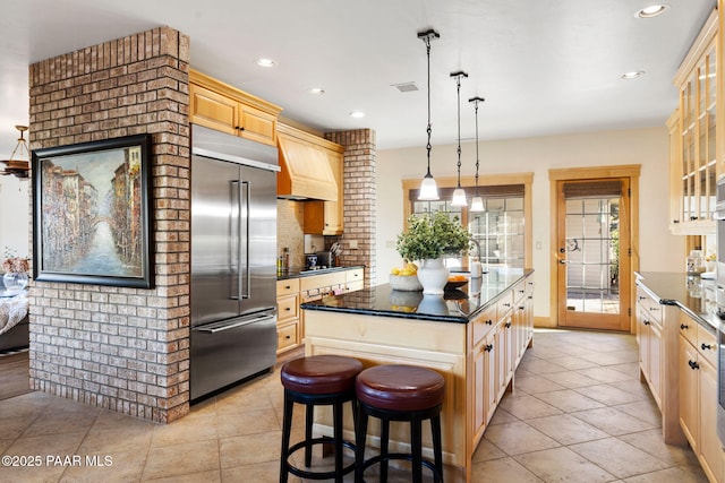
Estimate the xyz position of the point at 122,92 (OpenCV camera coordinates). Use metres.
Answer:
(-1.65, -1.03, 3.15)

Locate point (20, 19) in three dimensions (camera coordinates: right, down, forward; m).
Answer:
(-2.12, -1.38, 2.84)

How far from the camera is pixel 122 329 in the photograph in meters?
3.19

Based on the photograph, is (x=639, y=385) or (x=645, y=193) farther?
(x=645, y=193)

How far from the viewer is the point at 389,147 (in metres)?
7.11

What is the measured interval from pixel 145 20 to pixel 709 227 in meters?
3.94

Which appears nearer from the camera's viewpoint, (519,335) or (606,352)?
(519,335)

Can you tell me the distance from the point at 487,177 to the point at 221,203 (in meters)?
4.22

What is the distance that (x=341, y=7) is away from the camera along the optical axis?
2.73m

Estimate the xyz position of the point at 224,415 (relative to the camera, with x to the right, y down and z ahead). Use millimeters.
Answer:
(-964, 1222, 3211)

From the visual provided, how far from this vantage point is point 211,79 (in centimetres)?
341

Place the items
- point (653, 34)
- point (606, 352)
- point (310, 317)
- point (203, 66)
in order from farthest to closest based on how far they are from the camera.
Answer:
point (606, 352) > point (203, 66) > point (653, 34) > point (310, 317)

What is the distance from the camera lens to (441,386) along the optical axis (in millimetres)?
1982

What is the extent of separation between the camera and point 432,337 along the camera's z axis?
2248mm

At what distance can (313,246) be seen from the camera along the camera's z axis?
6.00m

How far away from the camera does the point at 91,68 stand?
3316mm

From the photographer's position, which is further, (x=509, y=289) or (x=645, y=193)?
(x=645, y=193)

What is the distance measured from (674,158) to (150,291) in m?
4.60

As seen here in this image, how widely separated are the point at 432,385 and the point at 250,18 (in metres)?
2.42

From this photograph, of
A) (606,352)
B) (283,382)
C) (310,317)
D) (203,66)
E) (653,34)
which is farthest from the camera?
(606,352)

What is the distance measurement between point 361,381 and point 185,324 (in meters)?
1.66

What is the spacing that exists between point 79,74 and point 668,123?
5.31m

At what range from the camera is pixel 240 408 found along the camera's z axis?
11.0ft
